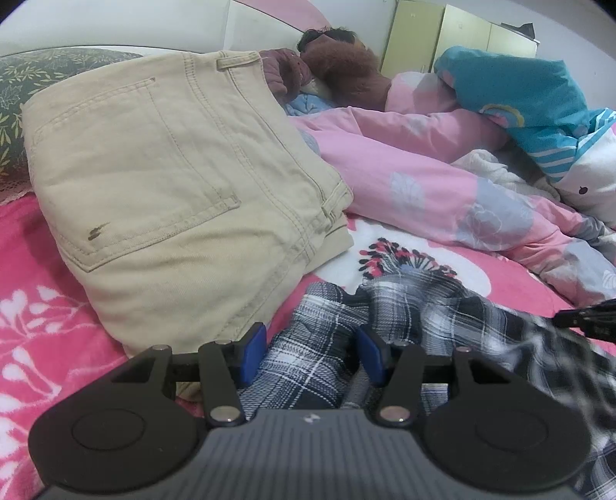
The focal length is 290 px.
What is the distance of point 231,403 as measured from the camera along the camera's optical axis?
0.07m

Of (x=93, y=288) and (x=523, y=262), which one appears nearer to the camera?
(x=93, y=288)

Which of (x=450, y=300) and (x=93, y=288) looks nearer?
(x=93, y=288)

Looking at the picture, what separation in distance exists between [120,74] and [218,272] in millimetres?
189

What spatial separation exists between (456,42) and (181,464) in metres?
2.35

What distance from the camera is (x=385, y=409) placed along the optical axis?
63 mm

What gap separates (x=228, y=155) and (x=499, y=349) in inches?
10.61

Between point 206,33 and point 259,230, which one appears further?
point 206,33

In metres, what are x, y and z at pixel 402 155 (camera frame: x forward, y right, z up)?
(0.391, 0.135, 0.156)

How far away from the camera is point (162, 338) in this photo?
13.4 cm

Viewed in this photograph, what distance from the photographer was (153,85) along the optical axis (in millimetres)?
176

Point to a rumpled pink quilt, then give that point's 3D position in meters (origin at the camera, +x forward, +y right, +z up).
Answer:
[416,184], at (0.367, 0.145, 0.105)

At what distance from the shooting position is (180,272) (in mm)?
148

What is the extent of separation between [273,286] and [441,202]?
29.7 centimetres

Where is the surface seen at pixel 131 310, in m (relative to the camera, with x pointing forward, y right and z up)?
(0.130, -0.095, -0.026)

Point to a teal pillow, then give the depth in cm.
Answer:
(512, 92), 43.8 cm

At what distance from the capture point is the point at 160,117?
6.87 inches

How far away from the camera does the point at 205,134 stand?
7.66 inches

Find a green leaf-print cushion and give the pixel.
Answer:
[23,84]

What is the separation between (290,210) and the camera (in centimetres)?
21.8
